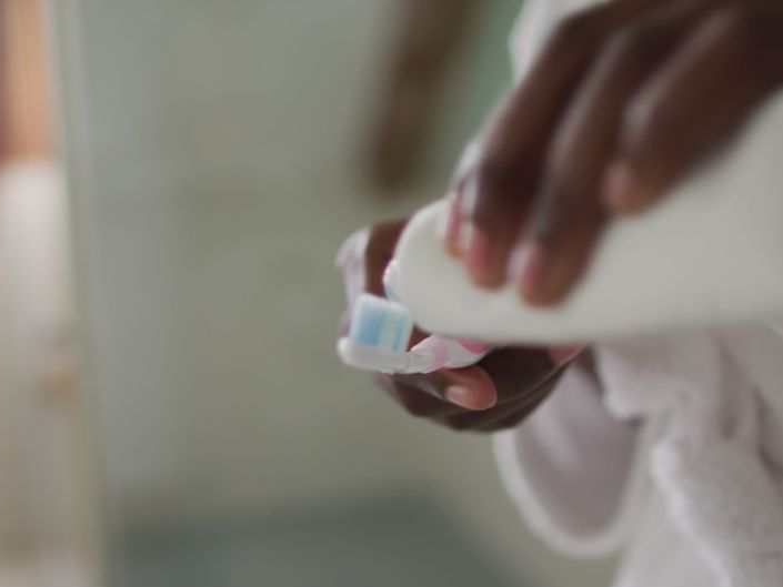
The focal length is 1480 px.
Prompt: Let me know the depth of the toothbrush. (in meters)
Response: 0.623

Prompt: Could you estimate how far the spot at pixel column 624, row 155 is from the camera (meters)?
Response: 0.481

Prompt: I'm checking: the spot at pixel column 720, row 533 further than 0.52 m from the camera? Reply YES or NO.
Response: YES

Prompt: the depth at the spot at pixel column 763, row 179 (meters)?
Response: 0.476

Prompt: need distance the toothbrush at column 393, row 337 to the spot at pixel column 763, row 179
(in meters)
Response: 0.198

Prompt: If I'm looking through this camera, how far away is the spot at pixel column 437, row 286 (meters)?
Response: 0.567

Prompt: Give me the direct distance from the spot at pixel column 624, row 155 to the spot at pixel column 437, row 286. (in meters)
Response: 0.112

